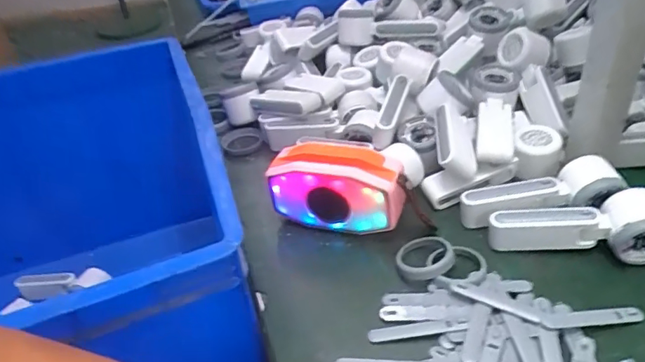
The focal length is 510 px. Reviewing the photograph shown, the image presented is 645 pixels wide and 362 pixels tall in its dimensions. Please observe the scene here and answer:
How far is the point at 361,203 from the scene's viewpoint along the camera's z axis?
52.2 cm

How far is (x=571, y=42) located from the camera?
0.678 meters

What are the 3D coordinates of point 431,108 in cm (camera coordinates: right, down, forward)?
(14.0, -9.3, 64.7)

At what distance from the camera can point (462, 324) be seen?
44.9 centimetres

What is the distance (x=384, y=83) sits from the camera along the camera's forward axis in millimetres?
726

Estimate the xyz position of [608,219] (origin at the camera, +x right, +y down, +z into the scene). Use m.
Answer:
(0.281, 0.038, 0.491)

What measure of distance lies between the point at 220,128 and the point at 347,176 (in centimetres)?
30.8

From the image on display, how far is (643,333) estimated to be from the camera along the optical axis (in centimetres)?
42.7

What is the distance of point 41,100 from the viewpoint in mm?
755

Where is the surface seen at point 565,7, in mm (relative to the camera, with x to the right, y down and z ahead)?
(361, -258, 750)

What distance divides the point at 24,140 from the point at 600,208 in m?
0.809

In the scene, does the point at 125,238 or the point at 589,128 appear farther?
the point at 125,238

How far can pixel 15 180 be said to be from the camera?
2.816ft

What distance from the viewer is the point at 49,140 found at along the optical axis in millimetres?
802

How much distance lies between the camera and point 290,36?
0.828 metres

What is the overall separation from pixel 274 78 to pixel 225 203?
13.19 inches

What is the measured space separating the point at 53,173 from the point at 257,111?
38.6 centimetres

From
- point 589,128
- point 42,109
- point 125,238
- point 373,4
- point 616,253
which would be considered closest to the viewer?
point 616,253

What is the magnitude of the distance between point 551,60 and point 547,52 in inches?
0.46

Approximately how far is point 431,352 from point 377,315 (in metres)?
0.063

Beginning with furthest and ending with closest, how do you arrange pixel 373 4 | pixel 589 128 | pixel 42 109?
1. pixel 373 4
2. pixel 42 109
3. pixel 589 128

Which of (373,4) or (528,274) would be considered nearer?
(528,274)
